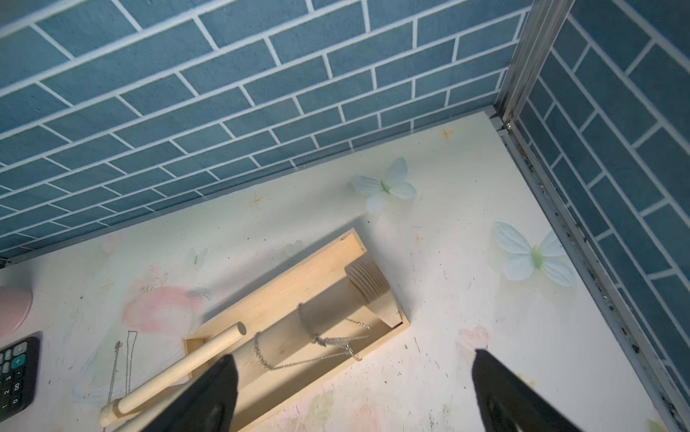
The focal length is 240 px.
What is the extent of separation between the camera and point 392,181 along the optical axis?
1.447ft

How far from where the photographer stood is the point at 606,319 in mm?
310

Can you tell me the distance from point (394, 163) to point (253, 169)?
29.2 cm

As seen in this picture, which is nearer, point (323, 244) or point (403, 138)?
point (323, 244)

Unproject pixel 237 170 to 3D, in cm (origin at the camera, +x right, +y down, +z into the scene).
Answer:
(-23.1, -10.3, 50.3)

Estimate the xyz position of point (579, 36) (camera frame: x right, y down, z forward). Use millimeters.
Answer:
(300, -227, 314)

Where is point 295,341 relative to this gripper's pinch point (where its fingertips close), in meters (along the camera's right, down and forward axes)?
(-0.029, 0.007, 0.033)

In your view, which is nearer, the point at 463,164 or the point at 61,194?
the point at 463,164

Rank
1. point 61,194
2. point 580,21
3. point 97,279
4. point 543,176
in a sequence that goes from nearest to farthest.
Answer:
point 580,21 → point 543,176 → point 61,194 → point 97,279

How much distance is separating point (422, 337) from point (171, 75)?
47.9 cm

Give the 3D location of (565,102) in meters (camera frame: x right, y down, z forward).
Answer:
(0.327, -0.171, 0.364)

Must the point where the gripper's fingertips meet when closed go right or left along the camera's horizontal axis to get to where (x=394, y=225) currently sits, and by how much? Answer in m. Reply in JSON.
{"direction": "right", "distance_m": 0.078}

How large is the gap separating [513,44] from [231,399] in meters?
0.478

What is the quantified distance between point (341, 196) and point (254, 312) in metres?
0.239

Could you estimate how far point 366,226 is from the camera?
419 millimetres

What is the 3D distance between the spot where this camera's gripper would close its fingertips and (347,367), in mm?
282

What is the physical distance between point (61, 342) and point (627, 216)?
3.125ft

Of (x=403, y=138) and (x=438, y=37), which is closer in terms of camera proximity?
(x=438, y=37)

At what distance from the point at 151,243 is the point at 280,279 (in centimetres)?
33.2

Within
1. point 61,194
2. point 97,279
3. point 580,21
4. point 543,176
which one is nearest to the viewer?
point 580,21

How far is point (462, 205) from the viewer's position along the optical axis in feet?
1.307

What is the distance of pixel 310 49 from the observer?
32.0 cm

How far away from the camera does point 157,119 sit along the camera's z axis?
37.5cm

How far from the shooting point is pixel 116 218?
557 millimetres

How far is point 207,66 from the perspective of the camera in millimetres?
325

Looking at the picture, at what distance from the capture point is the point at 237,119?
0.403 m

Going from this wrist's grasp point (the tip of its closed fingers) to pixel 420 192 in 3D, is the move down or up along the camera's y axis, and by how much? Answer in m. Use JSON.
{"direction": "up", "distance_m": 0.102}
